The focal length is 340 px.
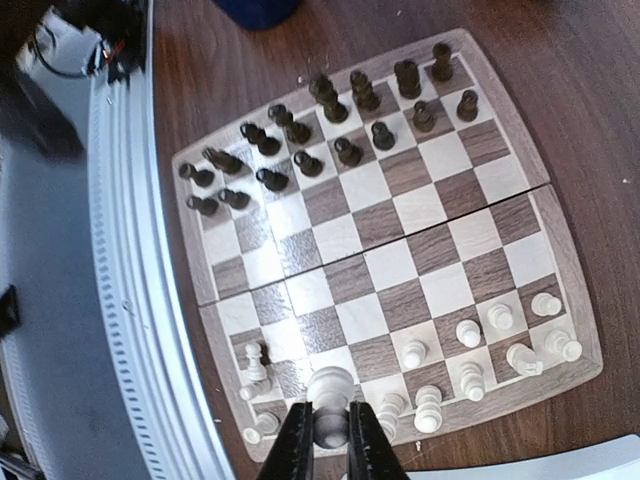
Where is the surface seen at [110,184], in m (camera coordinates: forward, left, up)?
(0.350, 0.259, 0.064)

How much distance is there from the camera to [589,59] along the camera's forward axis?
0.212 metres

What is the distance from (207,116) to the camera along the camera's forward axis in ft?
1.043

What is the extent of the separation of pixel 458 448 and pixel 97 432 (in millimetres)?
433

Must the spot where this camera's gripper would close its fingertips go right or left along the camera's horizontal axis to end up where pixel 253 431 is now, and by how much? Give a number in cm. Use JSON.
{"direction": "left", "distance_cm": 5.3}

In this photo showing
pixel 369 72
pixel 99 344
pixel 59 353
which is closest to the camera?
pixel 369 72

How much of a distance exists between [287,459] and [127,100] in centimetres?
44.8

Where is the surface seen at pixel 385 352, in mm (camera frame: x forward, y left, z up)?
(221, -41, -79)

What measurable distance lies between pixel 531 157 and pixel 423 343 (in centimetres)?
15.0

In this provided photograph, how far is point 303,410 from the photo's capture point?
0.280 feet

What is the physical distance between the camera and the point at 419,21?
0.863 ft

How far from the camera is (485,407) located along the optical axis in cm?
19.7

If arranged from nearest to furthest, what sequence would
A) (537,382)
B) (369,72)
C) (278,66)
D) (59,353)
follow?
(537,382), (369,72), (278,66), (59,353)

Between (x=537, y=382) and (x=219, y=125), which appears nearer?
(x=537, y=382)

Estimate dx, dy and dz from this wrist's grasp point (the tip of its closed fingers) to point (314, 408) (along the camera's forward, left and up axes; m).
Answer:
(0.000, 0.005, 0.004)

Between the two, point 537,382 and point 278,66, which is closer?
point 537,382

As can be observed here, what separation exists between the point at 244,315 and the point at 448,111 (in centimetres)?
21.7

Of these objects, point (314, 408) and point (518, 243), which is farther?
point (518, 243)

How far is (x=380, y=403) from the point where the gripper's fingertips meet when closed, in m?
0.143

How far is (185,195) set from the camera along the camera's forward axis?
284 mm

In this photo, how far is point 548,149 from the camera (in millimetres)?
222

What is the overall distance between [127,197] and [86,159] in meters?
0.122

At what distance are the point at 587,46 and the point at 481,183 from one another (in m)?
0.195

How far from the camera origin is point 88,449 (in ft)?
1.098

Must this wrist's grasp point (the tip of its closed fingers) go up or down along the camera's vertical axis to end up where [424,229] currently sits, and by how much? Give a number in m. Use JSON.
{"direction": "up", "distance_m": 0.060}

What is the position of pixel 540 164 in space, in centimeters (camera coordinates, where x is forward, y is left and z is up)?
(20.1, -15.0, 5.1)

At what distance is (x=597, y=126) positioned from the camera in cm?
20.9
